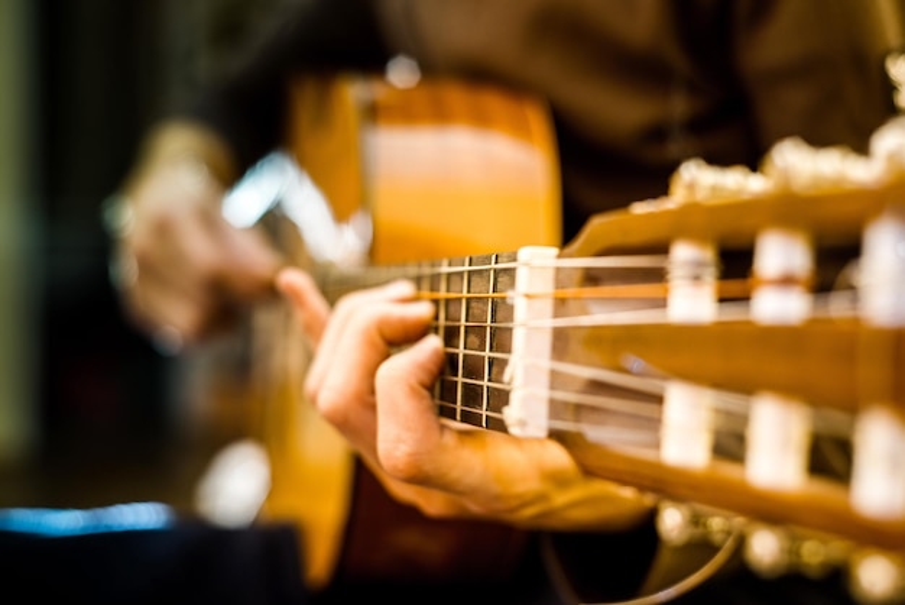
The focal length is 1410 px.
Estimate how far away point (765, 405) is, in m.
0.496
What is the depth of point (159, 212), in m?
1.272
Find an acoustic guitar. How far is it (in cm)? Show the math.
Location: (359, 223)
Endpoints: (341, 579), (411, 89)
Apparent size = √((411 − 341)² + (579 − 89)²) = 495 px
Actual size ≈ 34.0 cm
Distance from the camera = focal length × actual size ÷ apparent size = 1410 × 34.0 ÷ 495 = 96.8 cm
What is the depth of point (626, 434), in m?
0.571
